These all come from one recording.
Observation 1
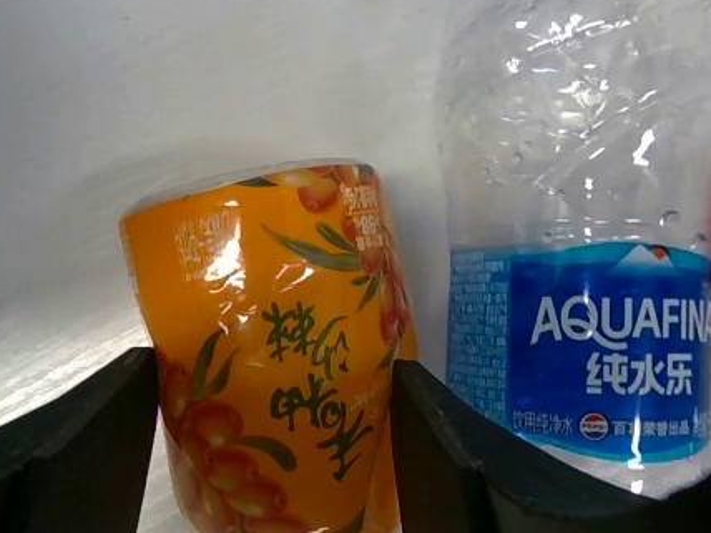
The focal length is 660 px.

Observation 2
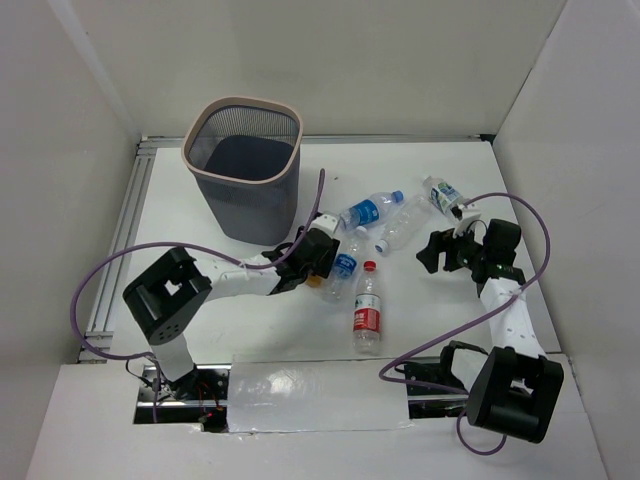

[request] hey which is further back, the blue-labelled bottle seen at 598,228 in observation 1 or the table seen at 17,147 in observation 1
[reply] the table
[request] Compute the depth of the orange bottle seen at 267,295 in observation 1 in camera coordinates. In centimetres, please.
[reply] 12.5 cm
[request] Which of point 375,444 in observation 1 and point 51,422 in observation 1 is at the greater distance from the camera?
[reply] point 375,444 in observation 1
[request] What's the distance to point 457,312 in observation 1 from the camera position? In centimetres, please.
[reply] 15.1 cm
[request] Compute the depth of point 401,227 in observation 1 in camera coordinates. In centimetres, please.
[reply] 18.7 cm
